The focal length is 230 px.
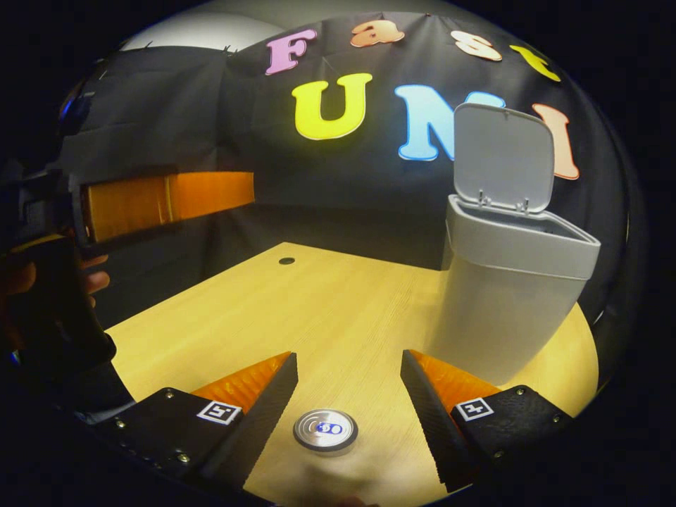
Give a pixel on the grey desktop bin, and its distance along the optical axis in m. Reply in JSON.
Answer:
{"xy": [510, 296], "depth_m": 0.178}

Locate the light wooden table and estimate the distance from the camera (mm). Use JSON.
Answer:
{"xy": [299, 310], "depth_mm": 473}

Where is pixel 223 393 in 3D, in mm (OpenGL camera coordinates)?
(-57, -76, -78)

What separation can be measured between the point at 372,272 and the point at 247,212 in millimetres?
600

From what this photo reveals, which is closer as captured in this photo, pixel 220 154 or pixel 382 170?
pixel 382 170

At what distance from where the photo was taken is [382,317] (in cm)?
43.7

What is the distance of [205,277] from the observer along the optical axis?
990 mm

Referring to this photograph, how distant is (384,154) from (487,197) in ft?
1.242

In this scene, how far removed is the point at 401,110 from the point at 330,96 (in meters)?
0.246

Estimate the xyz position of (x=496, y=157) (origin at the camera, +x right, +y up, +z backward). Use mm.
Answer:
(255, 181, -264)

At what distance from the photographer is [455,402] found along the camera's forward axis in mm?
69

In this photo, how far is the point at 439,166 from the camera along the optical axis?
53.8 centimetres

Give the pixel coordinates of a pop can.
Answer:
(326, 429)

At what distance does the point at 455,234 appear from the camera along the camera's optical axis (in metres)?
0.208

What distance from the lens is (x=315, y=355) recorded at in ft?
1.140

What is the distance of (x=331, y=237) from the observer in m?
0.780

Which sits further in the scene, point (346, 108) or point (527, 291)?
point (346, 108)

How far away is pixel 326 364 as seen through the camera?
329 mm

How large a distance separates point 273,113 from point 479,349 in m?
0.978

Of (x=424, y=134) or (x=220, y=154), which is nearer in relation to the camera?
(x=424, y=134)
